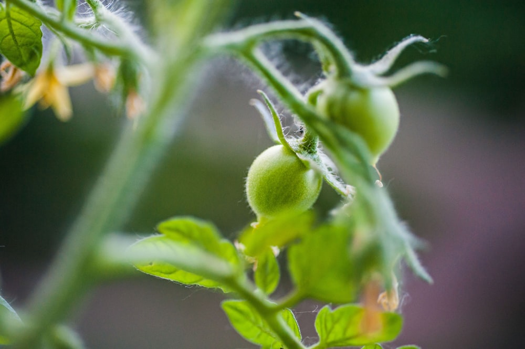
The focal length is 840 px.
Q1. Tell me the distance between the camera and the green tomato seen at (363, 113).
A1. It's about 6.1 inches away.

